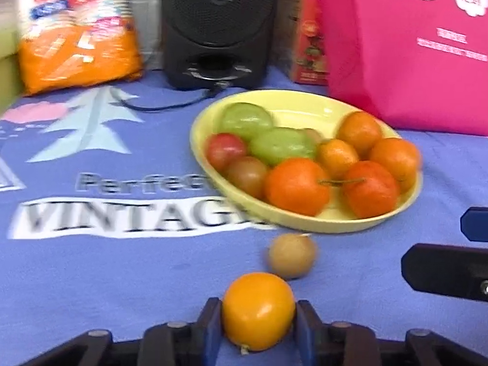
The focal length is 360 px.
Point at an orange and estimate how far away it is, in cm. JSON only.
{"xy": [259, 307], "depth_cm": 14.2}
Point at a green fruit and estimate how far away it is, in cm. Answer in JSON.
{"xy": [275, 145], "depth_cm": 24.5}
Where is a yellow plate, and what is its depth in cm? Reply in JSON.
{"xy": [297, 110], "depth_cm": 35.0}
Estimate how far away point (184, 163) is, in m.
0.274
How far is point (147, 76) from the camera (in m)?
0.407
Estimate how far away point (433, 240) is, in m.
0.236
